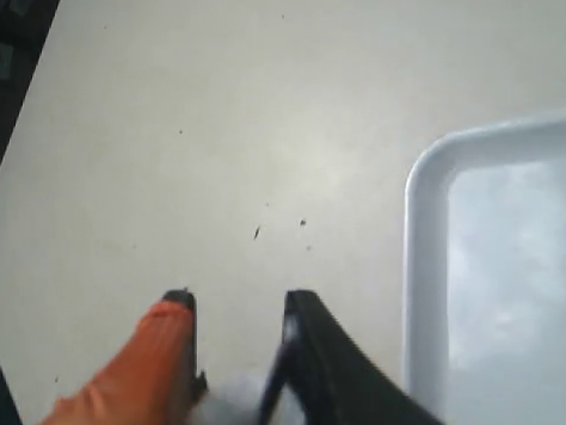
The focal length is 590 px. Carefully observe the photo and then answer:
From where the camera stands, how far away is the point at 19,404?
609 mm

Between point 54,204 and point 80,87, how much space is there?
5.48 inches

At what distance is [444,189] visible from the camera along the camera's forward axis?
29.6cm

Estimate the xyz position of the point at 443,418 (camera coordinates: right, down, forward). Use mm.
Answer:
(71, 92, 278)

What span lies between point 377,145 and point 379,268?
2.71 inches

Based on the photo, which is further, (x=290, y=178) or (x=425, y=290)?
(x=290, y=178)

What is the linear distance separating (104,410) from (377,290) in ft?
0.829

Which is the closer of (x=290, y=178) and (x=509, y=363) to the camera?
(x=509, y=363)

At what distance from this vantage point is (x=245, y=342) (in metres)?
0.382

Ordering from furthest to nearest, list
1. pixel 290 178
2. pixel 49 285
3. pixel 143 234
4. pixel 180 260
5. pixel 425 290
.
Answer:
pixel 49 285 > pixel 143 234 > pixel 180 260 > pixel 290 178 > pixel 425 290

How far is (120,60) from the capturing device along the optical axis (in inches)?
23.67

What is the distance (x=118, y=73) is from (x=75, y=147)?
10.5cm

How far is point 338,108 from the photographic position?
14.18 inches

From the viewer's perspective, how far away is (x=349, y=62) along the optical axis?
0.360 m

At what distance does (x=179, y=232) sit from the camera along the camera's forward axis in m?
0.459

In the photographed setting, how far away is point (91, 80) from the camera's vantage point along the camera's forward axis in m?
0.647

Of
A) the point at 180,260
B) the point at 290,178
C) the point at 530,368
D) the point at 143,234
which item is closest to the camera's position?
the point at 530,368

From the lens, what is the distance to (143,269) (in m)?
0.487

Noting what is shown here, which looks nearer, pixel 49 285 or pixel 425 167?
pixel 425 167

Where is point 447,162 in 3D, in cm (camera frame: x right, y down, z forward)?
(8.0, -2.5, 29.4)

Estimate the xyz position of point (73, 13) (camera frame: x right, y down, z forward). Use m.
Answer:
(-0.270, -0.256, 0.732)

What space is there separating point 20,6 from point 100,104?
4.139 ft

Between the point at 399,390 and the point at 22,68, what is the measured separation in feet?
5.913
